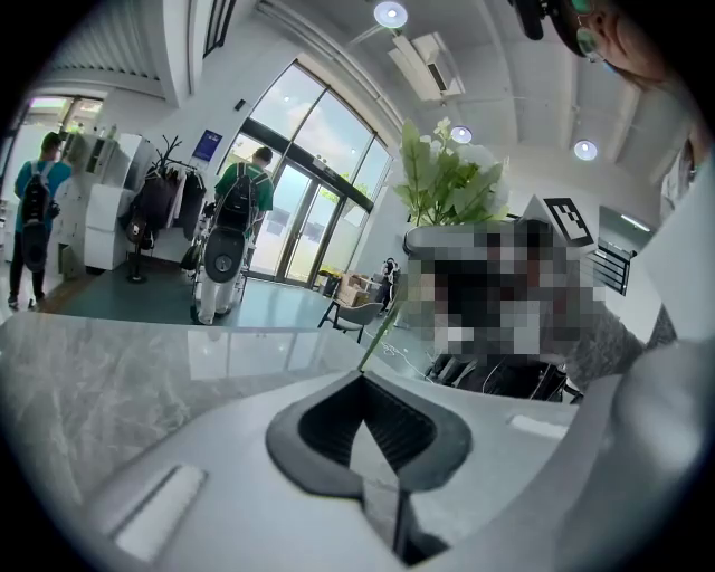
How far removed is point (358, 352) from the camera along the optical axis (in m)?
0.600

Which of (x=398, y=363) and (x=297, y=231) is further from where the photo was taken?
(x=297, y=231)

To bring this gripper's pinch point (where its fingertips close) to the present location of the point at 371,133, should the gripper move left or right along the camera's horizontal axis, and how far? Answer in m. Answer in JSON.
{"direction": "right", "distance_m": 0.294}

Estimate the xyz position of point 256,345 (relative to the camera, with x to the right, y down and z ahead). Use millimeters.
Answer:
(-290, 165, 422)

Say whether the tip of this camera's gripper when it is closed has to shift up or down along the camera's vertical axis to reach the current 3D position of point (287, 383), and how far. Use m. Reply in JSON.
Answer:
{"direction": "down", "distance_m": 0.169}

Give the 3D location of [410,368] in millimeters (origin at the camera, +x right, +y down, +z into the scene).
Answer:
(682, 1069, 2069)

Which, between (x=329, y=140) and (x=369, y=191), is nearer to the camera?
(x=329, y=140)

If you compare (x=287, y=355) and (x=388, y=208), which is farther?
(x=388, y=208)

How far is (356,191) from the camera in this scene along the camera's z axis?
12.053 ft

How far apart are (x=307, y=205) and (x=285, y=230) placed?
27.03 inches

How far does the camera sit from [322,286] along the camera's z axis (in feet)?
12.285

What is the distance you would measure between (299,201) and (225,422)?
352.4 cm

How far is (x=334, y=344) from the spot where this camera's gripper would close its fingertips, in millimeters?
521

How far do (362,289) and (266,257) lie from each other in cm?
213.1

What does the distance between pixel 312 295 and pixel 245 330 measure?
3005 millimetres

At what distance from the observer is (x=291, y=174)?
268.1 centimetres

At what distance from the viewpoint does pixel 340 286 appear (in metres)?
3.866

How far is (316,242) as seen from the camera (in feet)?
11.651

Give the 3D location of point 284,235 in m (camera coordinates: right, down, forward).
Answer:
(-1.447, -1.019, 3.045)

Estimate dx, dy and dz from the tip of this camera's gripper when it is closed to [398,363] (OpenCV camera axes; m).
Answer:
(0.507, 0.948, 1.975)

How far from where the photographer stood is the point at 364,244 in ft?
13.254

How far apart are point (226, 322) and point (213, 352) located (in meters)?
1.619

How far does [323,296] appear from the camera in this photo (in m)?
3.635

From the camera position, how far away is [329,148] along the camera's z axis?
2861 millimetres

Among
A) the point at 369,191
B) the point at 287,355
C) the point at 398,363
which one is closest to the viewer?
the point at 287,355

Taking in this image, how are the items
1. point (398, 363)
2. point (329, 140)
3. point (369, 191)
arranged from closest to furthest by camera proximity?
point (398, 363)
point (329, 140)
point (369, 191)

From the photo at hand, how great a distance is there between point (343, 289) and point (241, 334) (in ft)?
10.992
